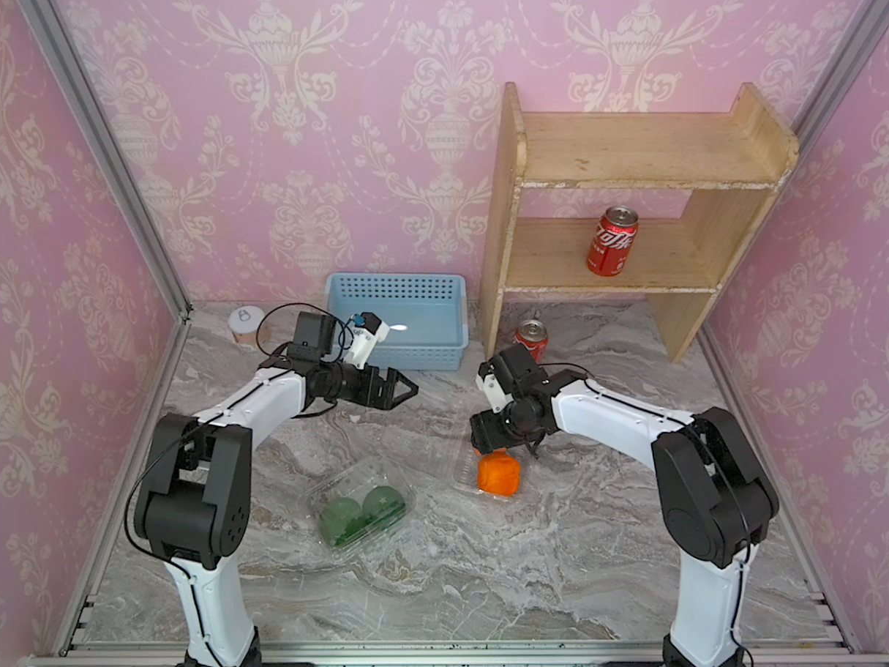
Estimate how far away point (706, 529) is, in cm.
50.9
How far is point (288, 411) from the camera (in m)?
0.68
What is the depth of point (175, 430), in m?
0.53
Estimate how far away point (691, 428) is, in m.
0.56
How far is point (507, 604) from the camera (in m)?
0.83
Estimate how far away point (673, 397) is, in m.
1.07
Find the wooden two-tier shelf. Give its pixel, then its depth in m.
(684, 264), 0.998 m
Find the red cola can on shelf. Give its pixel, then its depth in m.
(608, 256), 0.949 m
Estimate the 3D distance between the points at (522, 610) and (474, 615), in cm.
7.4
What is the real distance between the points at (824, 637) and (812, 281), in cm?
56.8
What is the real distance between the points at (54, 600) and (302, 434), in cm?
45.2
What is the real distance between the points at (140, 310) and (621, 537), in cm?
101.0
